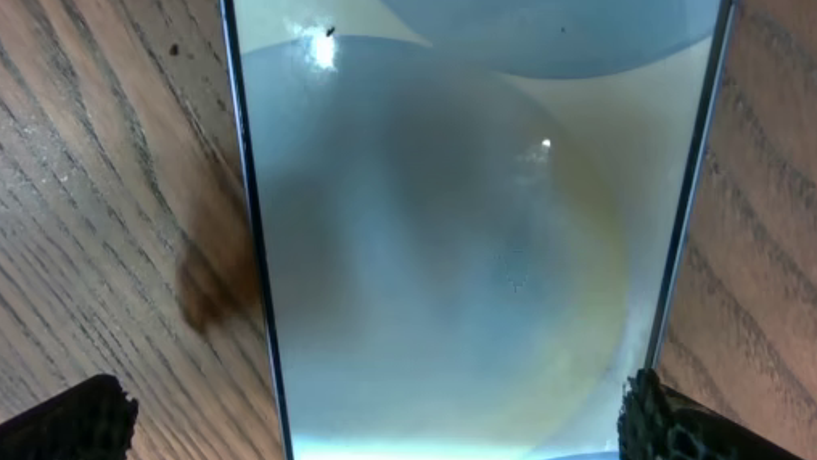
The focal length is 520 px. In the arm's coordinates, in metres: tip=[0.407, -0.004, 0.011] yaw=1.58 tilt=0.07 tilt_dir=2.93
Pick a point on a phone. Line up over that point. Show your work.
Phone: at (478, 221)
Spot straight below the gripper: (377, 374)
Gap right in the image: about 0.017 m
Gap up in the image: about 0.033 m
Image right, in the arm's axes = (cos(yaw), sin(yaw)) = (cos(1.58), sin(1.58)) = (-0.009, 1.000)
Image up, in the arm's axes = (-sin(yaw), cos(yaw)) = (-1.000, -0.009)
Move = gap right * image right + gap up * image up = 0.017 * (-0.009, 1.000) + 0.033 * (-1.000, -0.009) = (-0.033, 0.017) m
Target = tip + move = (0.407, -0.004) + (-0.033, 0.017) = (0.374, 0.013) m
Length of the move = sqrt((-0.033)^2 + 0.017^2) = 0.037 m
Lined up before the move (within 0.02 m)? 0.037 >= 0.02, so no
